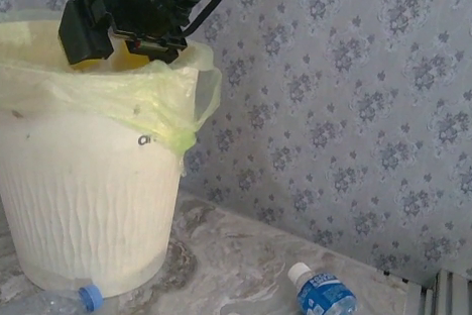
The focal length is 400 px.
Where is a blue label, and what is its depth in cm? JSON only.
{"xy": [324, 290], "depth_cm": 49.7}
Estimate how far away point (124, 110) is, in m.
0.371
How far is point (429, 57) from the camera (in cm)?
54.5
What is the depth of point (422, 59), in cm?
55.0
